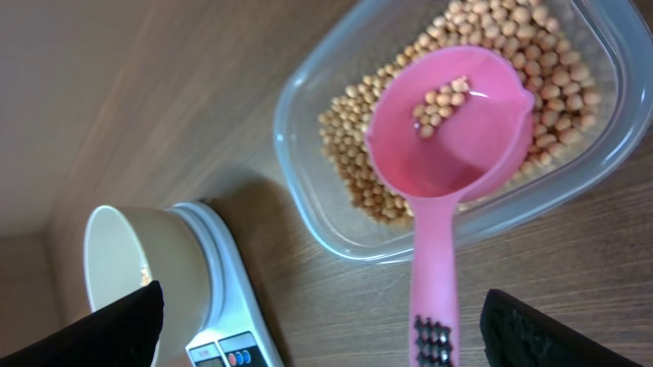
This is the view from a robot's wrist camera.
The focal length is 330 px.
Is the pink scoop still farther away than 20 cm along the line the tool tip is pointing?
no
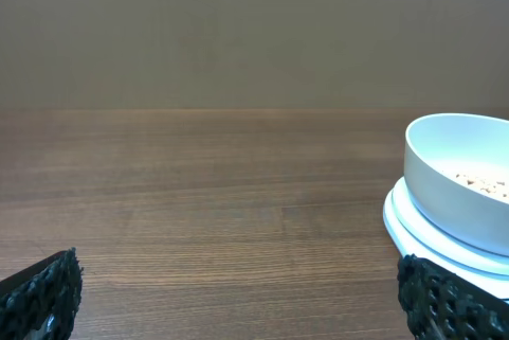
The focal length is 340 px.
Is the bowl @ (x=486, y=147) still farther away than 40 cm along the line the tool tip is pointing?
no
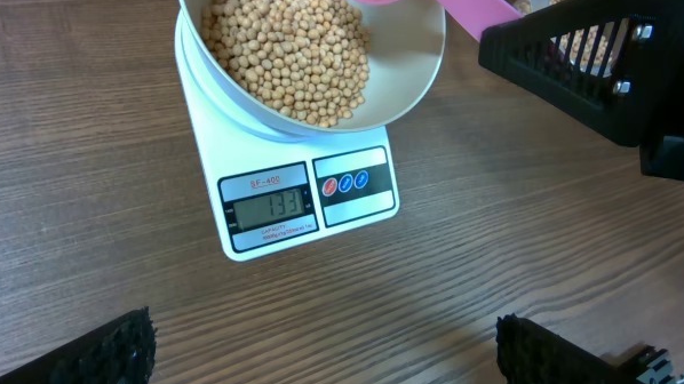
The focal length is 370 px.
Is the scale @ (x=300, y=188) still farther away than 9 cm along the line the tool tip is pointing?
yes
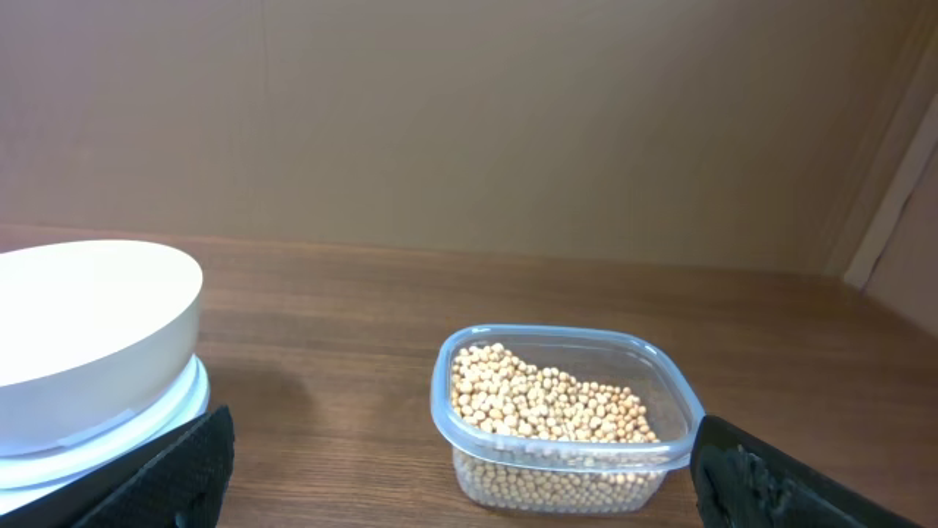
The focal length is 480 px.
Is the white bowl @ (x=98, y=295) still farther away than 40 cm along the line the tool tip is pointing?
no
